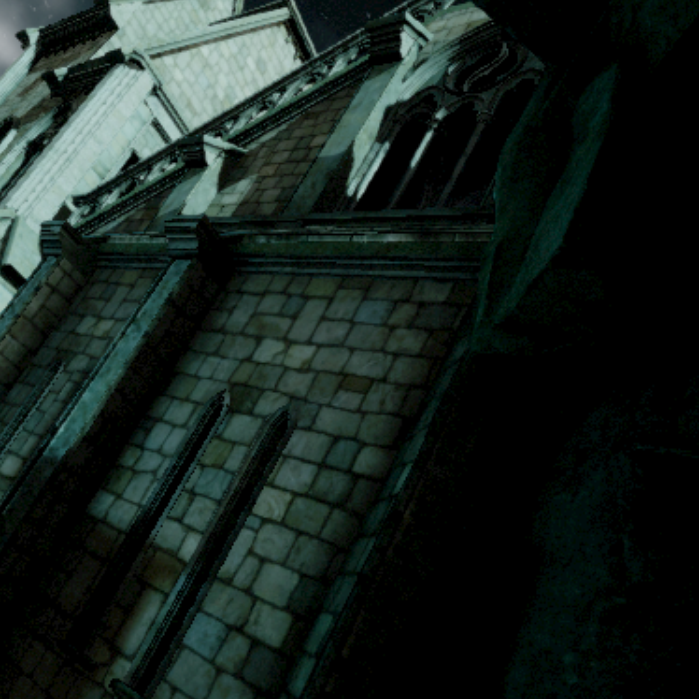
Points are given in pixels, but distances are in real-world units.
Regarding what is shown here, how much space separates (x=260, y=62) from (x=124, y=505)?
17.1 meters

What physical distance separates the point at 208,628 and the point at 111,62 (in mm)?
15422

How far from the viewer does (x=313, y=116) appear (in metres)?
12.0

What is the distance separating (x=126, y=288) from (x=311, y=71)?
6570 millimetres

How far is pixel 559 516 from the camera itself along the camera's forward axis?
4.25 meters

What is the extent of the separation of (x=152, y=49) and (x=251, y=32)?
13.6ft

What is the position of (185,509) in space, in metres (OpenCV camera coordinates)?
(-1.69, 1.64, 5.84)

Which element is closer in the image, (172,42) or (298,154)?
(298,154)

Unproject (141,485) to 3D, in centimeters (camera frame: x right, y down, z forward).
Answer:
(-232, 151, 631)

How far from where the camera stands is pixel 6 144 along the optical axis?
17384 mm

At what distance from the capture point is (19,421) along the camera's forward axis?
8.12m

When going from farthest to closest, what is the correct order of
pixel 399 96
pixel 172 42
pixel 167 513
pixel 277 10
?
pixel 277 10 > pixel 172 42 > pixel 399 96 > pixel 167 513

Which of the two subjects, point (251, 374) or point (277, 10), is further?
point (277, 10)

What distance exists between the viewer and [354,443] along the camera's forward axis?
5.54 meters

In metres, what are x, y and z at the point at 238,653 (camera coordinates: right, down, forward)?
(-0.93, 2.53, 4.62)

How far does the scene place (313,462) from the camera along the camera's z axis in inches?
220

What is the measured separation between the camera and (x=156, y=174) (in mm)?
13387

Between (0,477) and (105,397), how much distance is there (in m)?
2.34

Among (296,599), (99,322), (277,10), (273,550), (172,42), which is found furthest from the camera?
(277,10)

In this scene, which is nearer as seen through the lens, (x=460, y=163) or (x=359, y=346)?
(x=359, y=346)

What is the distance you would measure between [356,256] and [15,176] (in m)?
13.7

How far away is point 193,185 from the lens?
37.5ft

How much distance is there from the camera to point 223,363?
277 inches
